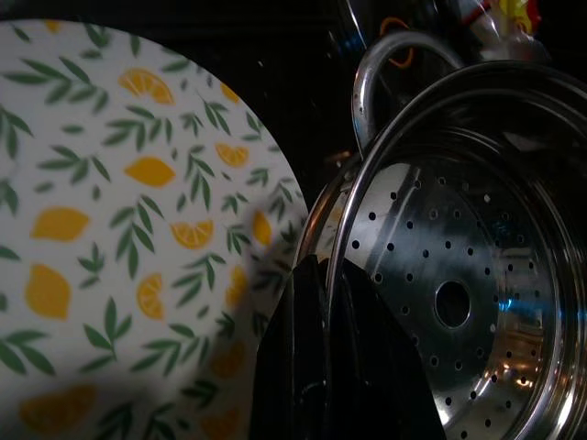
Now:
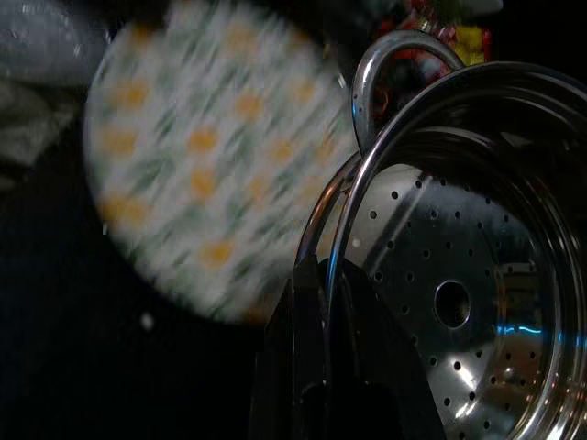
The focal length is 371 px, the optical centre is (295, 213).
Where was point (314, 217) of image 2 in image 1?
on the gripper
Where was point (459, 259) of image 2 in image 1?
moved
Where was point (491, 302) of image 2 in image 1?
moved
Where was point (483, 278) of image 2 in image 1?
moved
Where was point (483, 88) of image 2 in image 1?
on the gripper
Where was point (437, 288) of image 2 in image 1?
moved
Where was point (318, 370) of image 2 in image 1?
on the gripper
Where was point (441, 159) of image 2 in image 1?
moved
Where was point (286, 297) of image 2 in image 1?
on the gripper
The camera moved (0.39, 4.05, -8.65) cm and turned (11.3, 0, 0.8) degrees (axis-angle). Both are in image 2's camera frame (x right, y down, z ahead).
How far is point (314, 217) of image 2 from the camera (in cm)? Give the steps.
Match in image 1: it moves with the camera, so can't triangulate
Depth by eye ≈ 12.1 cm
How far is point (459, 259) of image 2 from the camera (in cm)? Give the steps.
Match in image 1: it moved, so can't triangulate
Depth by eye ≈ 17.1 cm
